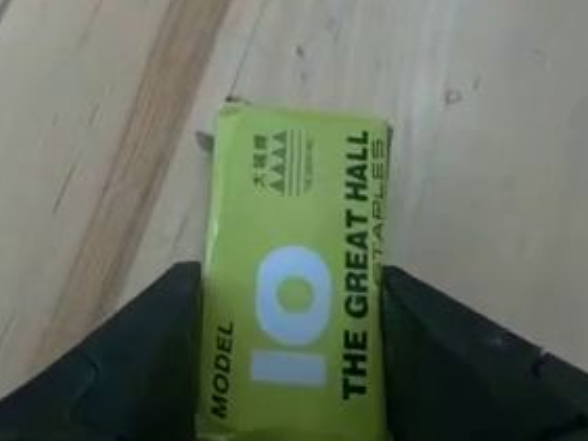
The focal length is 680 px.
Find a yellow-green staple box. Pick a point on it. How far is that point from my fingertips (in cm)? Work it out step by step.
Where the fingertips would meet: pixel (288, 296), depth ~ 11.0 cm
Yellow-green staple box: pixel (291, 335), depth ~ 9.7 cm
Forward = object depth - fingertip depth = 9.7 - 11.0 = -1.3 cm
Right of the fingertips ~ -0.1 cm
Down from the fingertips ~ 0.3 cm
Straight-line distance = sqrt(forward**2 + right**2 + down**2) = sqrt((-1.3)**2 + (-0.1)**2 + 0.3**2) = 1.3 cm
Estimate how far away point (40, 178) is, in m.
0.126
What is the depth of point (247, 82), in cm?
13.0
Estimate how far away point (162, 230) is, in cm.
12.1
